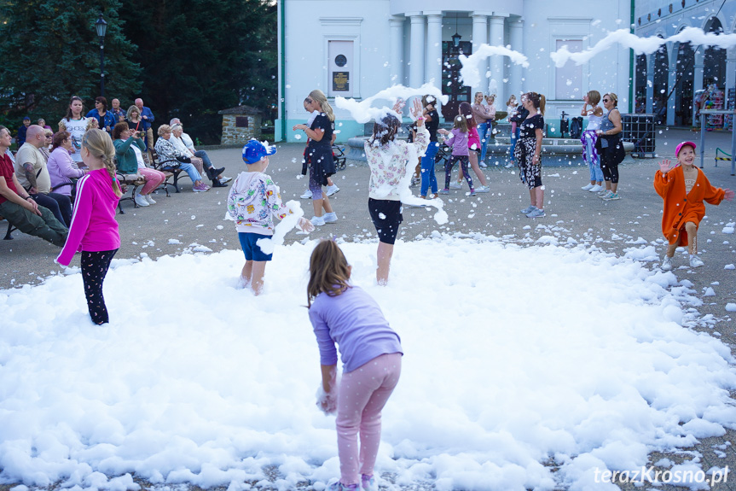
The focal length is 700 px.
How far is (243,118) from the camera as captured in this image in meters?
31.1

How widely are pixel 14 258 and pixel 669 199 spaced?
26.0 feet

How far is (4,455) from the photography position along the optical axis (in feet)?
12.4

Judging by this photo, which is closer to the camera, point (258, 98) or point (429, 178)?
point (429, 178)

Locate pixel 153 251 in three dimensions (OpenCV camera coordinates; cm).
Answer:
(-277, 8, 903)

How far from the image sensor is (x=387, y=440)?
4.02m

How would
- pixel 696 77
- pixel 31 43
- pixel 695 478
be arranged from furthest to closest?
pixel 696 77 > pixel 31 43 > pixel 695 478

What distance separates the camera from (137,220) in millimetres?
11570

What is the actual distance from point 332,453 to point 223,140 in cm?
2883

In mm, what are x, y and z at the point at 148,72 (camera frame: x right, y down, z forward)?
(-10414, -8226, 33344)

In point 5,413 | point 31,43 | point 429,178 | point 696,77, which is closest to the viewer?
point 5,413

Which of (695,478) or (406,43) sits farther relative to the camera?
(406,43)

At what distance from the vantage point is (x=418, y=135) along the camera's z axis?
721 centimetres

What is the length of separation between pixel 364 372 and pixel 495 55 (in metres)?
27.3

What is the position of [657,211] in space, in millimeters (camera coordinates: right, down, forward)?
(4805, -567, 11664)

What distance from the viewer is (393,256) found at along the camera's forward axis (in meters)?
8.47

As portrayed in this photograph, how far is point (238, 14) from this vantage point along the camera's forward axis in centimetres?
3422

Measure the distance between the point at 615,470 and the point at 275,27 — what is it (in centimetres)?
4315

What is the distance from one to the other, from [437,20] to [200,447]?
2686 cm

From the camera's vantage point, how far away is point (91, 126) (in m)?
13.4

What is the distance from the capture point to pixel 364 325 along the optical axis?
336 cm

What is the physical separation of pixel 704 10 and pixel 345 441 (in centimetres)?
4533

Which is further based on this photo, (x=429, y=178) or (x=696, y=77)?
(x=696, y=77)
